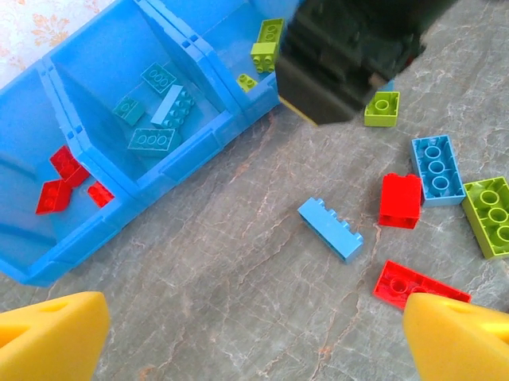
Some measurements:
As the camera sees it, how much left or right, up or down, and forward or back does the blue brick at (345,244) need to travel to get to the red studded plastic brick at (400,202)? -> right: 1.8 inches, up: 1.5 inches and back: 0.2 inches
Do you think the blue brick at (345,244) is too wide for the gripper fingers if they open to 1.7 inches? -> no
